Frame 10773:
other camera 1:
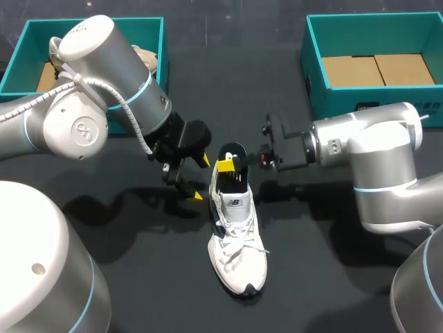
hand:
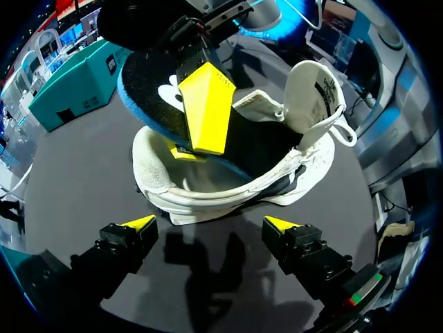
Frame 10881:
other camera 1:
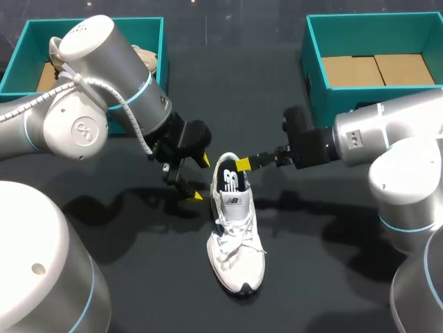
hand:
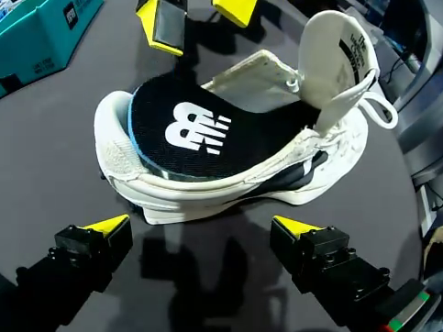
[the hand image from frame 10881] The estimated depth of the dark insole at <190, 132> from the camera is 11 centimeters.
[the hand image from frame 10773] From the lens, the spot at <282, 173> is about 11 centimeters away.
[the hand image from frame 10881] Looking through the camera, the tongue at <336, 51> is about 9 centimeters away.
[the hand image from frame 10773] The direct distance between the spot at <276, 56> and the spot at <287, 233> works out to 69 centimeters.
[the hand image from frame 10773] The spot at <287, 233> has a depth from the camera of 7 centimeters.
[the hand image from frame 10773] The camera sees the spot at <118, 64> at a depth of 28 centimeters.
